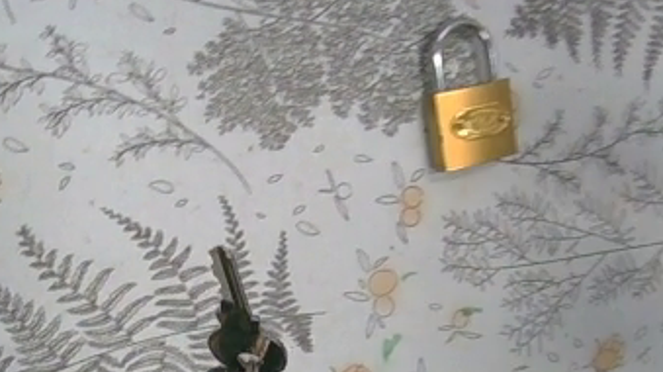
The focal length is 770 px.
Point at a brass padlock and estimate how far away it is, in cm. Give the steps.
Location: (474, 116)
Endpoints: (462, 18), (475, 164)
Span in the image = √((475 - 462)² + (164 - 18)²) = 147 px
Physical span ≈ 5.9 cm
Distance from the camera = focal length × physical span / span in the image = 770 × 5.9 / 147 = 30.9 cm
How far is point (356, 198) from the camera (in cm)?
30.2
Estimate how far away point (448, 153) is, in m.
0.303
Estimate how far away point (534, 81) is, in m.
0.325
